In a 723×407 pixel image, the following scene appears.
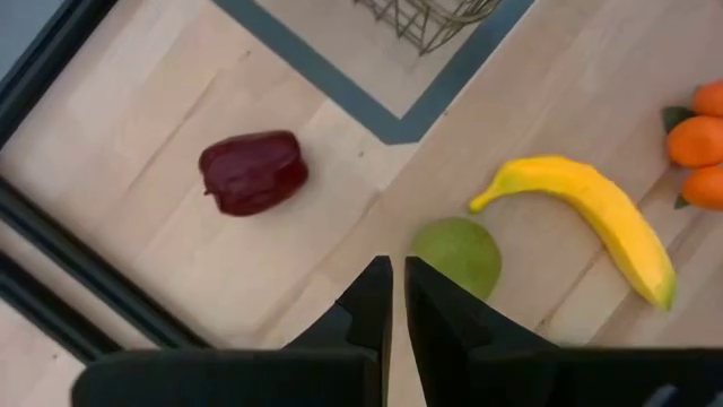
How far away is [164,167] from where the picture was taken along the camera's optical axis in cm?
33.5

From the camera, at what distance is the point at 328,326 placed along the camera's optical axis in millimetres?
64

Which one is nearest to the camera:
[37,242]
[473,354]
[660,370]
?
[660,370]

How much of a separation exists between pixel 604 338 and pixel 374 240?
233 millimetres

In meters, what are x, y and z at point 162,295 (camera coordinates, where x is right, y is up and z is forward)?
(-0.188, -0.083, 0.338)

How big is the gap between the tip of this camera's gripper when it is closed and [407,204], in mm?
228

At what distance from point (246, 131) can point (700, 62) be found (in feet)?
1.368

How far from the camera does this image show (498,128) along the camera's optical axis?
332 millimetres

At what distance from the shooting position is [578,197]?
0.996 feet

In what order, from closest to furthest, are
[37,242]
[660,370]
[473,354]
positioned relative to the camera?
[660,370], [473,354], [37,242]

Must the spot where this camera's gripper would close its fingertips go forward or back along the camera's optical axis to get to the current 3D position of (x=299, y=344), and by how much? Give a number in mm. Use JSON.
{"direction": "back", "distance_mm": 51}

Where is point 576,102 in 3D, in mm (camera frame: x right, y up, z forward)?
(193, 95, 330)

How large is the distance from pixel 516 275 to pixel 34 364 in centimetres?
44.8

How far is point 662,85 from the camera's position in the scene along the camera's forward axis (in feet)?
1.079

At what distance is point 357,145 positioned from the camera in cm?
33.4

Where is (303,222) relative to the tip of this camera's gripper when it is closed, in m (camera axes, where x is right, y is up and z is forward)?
(-0.066, 0.005, 0.226)

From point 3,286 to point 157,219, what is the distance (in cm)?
14.1

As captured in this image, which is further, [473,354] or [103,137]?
[103,137]

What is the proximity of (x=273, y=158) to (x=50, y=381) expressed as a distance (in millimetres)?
296

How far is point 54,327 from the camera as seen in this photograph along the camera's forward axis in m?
0.323

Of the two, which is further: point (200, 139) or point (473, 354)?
point (200, 139)

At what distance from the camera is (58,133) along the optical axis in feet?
1.098

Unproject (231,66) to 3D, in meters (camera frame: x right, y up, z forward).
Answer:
(-0.122, 0.128, 0.333)

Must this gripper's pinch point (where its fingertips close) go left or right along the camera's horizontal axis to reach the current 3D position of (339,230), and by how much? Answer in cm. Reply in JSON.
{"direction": "left", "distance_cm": 3.3}

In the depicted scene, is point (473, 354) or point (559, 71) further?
point (559, 71)

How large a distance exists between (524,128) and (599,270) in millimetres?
148

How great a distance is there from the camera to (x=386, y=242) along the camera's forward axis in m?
0.336
